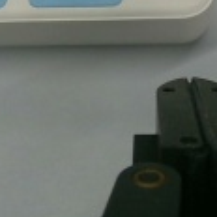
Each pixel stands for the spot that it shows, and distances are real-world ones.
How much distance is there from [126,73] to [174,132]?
0.09 m

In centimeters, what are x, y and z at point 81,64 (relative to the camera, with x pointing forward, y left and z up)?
(17.3, 1.1, 1.9)

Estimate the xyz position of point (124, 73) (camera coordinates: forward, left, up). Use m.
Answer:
(0.169, -0.007, 0.015)

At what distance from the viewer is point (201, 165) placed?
80 mm

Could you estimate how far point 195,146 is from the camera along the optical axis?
80 millimetres

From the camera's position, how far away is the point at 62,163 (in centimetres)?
16.7

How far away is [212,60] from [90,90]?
52 mm

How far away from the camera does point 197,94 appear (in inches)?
4.32

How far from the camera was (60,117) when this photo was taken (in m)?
0.17

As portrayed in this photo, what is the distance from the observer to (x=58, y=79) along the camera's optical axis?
0.17 metres

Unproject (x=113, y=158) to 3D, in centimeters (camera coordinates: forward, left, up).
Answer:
(16.4, -0.2, -2.0)

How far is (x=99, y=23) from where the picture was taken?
5.80 inches

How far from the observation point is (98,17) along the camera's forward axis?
0.14 meters

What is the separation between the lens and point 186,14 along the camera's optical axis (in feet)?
0.46
